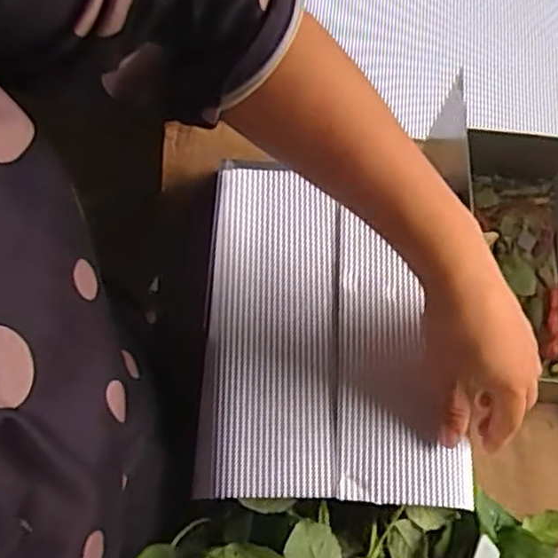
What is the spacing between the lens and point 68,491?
279 millimetres

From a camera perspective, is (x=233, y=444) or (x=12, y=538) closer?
(x=12, y=538)

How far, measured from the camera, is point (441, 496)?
40.1 centimetres

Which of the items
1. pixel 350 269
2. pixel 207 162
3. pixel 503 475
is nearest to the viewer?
pixel 350 269

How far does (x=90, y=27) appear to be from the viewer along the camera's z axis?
0.974 ft

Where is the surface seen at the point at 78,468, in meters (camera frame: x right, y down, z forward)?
(-0.081, 0.077, 0.285)

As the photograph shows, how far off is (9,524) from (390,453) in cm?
21.9

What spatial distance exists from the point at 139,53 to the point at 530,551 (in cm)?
35.5

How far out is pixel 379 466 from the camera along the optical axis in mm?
402

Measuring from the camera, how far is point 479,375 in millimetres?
371

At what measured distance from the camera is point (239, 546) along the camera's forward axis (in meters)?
0.376

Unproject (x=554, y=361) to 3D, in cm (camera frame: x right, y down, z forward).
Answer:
(22.3, 6.7, 56.7)

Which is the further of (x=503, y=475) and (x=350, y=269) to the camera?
(x=503, y=475)

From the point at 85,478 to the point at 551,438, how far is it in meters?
0.421

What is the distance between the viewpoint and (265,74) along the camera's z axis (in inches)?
12.73

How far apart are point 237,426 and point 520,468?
27.5 centimetres

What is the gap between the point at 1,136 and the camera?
295 mm

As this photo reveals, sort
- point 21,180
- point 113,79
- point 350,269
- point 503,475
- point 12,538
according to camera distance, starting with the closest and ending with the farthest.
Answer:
point 12,538
point 21,180
point 113,79
point 350,269
point 503,475

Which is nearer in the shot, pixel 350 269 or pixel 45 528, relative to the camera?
pixel 45 528

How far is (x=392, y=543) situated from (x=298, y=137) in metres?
0.234

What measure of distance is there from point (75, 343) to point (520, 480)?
40.4cm

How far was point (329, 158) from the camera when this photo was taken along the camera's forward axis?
1.147 ft

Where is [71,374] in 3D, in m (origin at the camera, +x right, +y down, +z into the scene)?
(-0.088, 0.041, 0.299)
